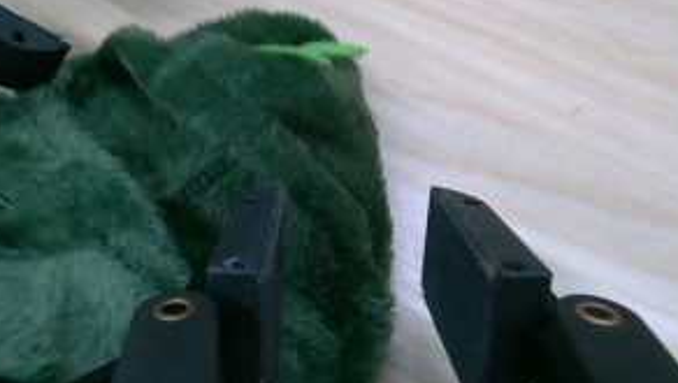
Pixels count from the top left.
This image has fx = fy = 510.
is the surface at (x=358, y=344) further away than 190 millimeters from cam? No.
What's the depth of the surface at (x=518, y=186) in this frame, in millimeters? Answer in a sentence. Measured from the camera, the surface at (x=518, y=186) is 149 millimeters away.
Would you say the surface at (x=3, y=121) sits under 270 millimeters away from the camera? Yes.
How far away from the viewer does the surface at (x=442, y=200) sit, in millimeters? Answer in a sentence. Relative to the camera, the surface at (x=442, y=200) sits at a depth of 95 millimeters.
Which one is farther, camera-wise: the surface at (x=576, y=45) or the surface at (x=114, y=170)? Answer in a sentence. In terms of distance to the camera, between the surface at (x=576, y=45) and the surface at (x=114, y=170) the larger belongs to the surface at (x=576, y=45).
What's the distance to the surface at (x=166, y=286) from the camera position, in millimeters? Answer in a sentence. In this image, the depth of the surface at (x=166, y=286) is roughly 91 millimeters.
